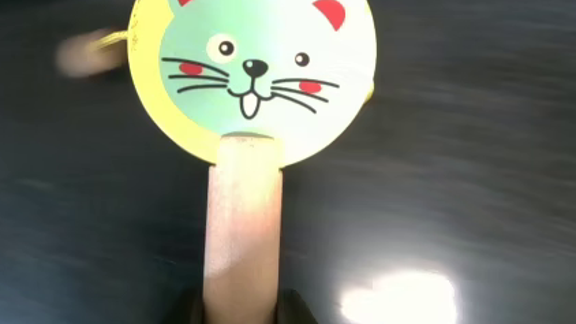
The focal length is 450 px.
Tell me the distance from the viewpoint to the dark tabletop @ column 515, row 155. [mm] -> 138
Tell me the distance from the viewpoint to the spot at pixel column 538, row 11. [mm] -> 142
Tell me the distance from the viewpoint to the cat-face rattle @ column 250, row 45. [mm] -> 88
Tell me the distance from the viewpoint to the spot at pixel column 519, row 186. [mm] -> 138
